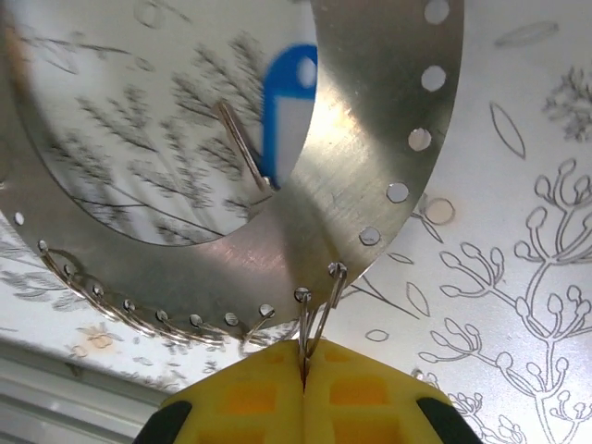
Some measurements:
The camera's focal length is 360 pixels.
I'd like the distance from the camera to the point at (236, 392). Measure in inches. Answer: It's 2.8 inches away.
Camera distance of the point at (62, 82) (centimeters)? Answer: Somewhere near 10.1 centimeters.
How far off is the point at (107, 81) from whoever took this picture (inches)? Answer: Roughly 3.8 inches from the viewpoint.
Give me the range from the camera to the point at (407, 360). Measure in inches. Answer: The depth is 4.2 inches.
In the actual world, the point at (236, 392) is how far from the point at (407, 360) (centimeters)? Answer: ~5.7 centimeters
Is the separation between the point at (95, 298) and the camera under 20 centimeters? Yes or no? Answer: Yes
